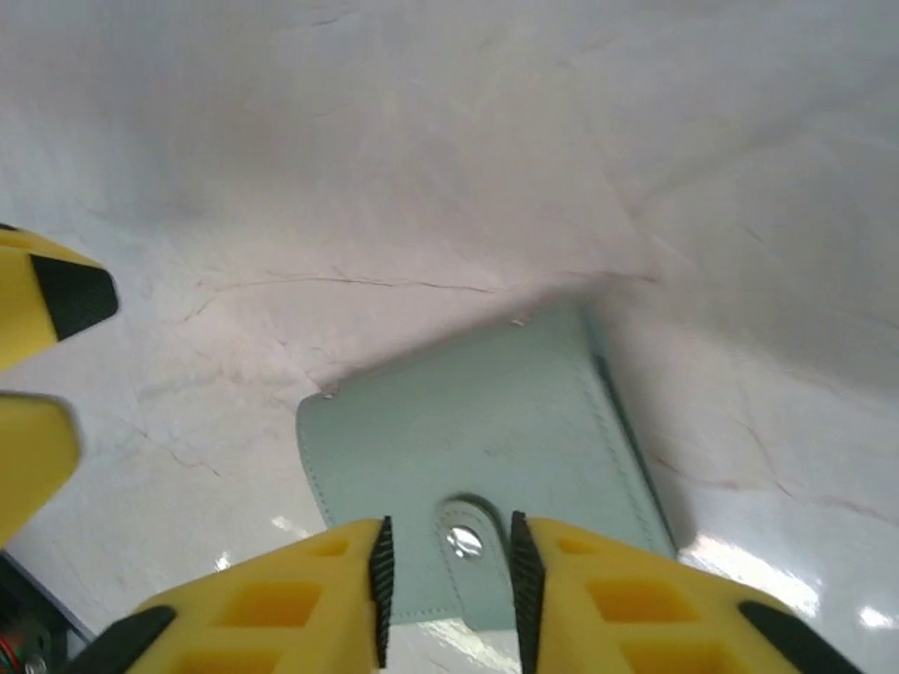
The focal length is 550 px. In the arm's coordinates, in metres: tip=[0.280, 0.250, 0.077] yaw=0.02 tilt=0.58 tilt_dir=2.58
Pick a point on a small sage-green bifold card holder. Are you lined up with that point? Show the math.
Small sage-green bifold card holder: pixel (497, 421)
Spot straight below the gripper: (551, 449)
Error right in the image ≈ -0.015 m
Error up in the image ≈ 0.005 m
Image right, in the arm's axes = (cos(yaw), sin(yaw)) = (cos(0.02), sin(0.02)) = (1.000, 0.020)
Image up, in the arm's axes = (-sin(yaw), cos(yaw)) = (-0.020, 1.000)
Move = error right * image right + error up * image up = -0.015 * (1.000, 0.020) + 0.005 * (-0.020, 1.000) = (-0.015, 0.005) m
Target = tip + move = (0.280, 0.250) + (-0.015, 0.005) = (0.265, 0.255) m
Distance to move = sqrt((-0.015)^2 + 0.005^2) = 0.016 m
Lined up (within 0.02 m)? 0.016 < 0.02, so yes
